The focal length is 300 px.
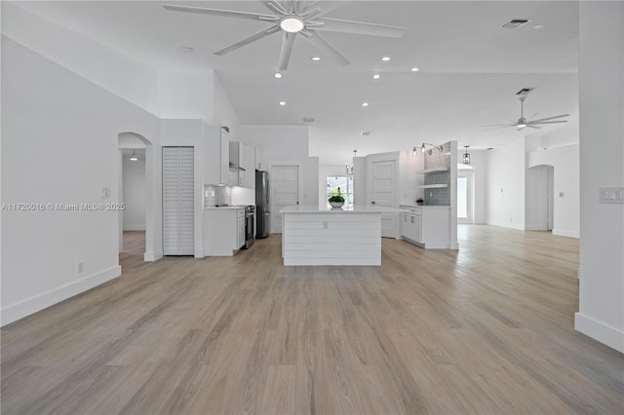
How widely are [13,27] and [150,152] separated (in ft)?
7.37

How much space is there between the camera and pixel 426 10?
146 inches

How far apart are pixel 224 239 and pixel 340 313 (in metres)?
3.42

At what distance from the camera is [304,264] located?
470 cm

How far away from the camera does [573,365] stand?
73.9 inches

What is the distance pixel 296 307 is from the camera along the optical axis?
2.90 m

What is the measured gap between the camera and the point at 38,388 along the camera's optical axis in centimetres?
167

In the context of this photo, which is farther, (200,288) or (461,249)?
(461,249)

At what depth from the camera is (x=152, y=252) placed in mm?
5176

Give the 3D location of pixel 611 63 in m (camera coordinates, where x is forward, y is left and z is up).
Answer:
(2.16, -2.18, 1.05)

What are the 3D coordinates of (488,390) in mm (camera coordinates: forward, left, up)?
(1633, -973, -1005)

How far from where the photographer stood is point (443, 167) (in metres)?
6.93

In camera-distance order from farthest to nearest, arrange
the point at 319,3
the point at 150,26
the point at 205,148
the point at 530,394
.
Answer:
1. the point at 205,148
2. the point at 150,26
3. the point at 319,3
4. the point at 530,394

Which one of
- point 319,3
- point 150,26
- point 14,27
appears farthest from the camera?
point 150,26

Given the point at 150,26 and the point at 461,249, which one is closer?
the point at 150,26

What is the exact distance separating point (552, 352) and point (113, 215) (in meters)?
4.86

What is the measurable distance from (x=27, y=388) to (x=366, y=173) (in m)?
8.15

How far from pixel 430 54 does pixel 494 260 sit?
3.69 meters

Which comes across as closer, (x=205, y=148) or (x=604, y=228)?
(x=604, y=228)

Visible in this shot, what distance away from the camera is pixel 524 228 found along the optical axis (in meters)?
10.2

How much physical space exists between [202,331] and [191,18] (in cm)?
385

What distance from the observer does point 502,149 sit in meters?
11.3

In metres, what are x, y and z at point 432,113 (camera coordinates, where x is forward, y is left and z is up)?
(8.14, -3.30, 2.58)
